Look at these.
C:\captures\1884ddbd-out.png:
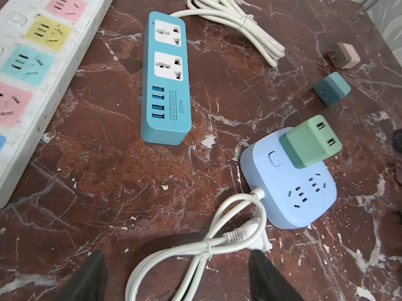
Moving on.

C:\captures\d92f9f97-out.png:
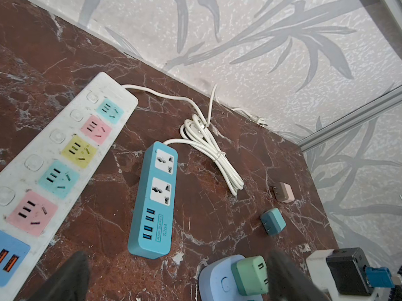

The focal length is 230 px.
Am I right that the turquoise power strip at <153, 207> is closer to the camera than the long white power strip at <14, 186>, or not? no
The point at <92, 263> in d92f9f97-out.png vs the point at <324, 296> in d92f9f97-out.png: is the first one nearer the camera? no
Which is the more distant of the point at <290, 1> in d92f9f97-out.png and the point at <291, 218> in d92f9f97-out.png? the point at <291, 218> in d92f9f97-out.png
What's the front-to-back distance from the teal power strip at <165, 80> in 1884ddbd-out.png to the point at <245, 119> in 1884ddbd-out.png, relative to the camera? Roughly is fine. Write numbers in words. seven centimetres
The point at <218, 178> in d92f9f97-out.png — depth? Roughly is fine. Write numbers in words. forty-nine centimetres
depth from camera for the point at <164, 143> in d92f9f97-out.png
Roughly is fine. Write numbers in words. forty-one centimetres
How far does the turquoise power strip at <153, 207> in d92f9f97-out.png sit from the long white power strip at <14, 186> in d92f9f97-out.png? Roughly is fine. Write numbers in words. seventeen centimetres
